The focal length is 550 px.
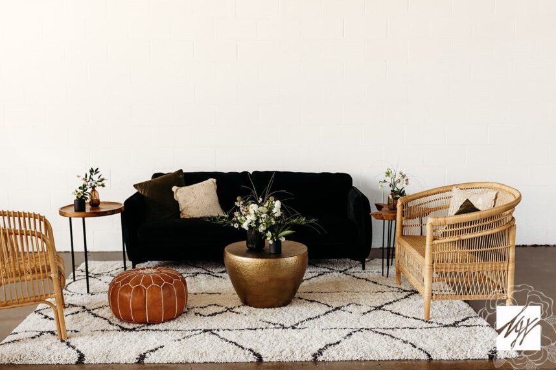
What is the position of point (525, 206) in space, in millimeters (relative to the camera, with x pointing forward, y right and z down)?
(5832, 2588, 220)

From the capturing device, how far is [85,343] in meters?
3.28

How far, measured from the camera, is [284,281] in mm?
3775

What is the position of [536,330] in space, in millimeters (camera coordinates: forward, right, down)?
(3544, 1637, 923)

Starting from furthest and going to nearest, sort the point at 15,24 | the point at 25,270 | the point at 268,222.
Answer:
the point at 15,24
the point at 268,222
the point at 25,270

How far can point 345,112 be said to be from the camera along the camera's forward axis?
18.5ft

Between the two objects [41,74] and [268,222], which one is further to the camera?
[41,74]

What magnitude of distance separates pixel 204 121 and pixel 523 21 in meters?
3.39

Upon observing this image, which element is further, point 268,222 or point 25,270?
point 268,222

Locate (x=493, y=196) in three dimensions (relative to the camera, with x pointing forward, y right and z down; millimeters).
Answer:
(4158, 1612, 84)

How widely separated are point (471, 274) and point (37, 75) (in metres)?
4.46

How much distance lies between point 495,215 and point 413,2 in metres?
2.73

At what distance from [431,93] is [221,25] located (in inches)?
88.9

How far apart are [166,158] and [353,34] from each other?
230 centimetres

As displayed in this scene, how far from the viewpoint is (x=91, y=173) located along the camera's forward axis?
177 inches

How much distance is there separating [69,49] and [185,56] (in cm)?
117

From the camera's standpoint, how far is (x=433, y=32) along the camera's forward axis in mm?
5571

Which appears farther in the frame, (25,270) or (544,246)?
(544,246)

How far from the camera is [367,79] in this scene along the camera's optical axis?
5.61 meters

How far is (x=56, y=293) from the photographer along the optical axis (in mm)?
3251

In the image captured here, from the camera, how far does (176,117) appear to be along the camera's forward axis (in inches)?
220

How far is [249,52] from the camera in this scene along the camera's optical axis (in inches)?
218

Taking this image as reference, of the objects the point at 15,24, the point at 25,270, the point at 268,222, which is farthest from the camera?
the point at 15,24
